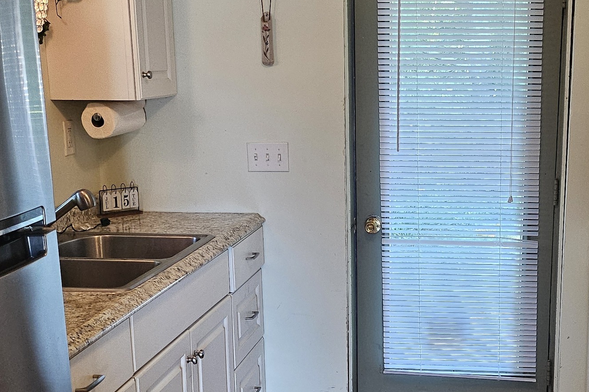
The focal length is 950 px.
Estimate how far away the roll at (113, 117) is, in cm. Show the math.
Edges: (81, 120), (145, 118)
Real span ≈ 23.5 cm
Span in pixels = sqrt((145 - 81)^2 + (120 - 118)^2) = 64 px
Depth = focal length * real span / span in pixels = 950 * 23.5 / 64 = 348.8 cm
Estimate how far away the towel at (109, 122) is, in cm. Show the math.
Edges: (81, 121), (146, 120)
Real span ≈ 23.5 cm
Span in pixels = sqrt((146 - 81)^2 + (121 - 120)^2) = 65 px
Depth = focal length * real span / span in pixels = 950 * 23.5 / 65 = 343.5 cm
